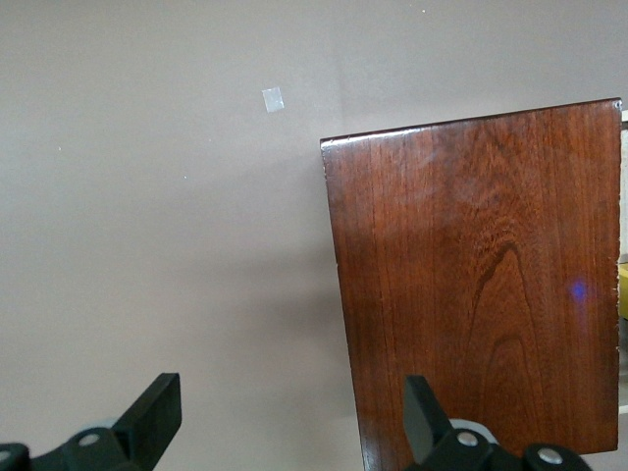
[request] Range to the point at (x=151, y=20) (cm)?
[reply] 50.9
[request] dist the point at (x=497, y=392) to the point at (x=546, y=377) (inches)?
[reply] 1.9
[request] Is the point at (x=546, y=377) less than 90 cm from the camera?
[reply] yes
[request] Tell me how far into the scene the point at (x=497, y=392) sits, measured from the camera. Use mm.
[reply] 374
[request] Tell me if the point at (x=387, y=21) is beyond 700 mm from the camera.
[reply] no
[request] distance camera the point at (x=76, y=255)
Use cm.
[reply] 57.2
